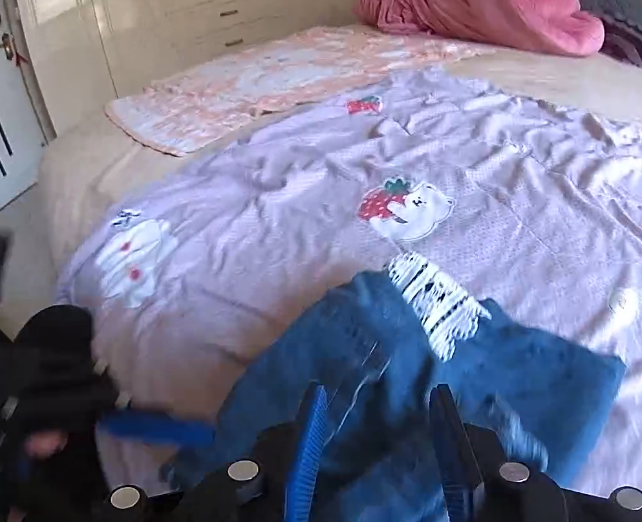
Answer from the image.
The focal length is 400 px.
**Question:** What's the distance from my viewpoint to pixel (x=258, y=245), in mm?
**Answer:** about 370 millimetres

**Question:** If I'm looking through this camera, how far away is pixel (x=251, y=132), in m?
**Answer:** about 0.559 metres

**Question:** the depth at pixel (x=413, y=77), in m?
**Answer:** about 0.691 metres

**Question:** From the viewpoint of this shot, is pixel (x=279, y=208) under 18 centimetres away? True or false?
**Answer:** false

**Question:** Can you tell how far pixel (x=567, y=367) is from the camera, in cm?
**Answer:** about 19.0 centimetres

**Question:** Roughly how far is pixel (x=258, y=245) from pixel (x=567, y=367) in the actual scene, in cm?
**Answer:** about 27.8 centimetres

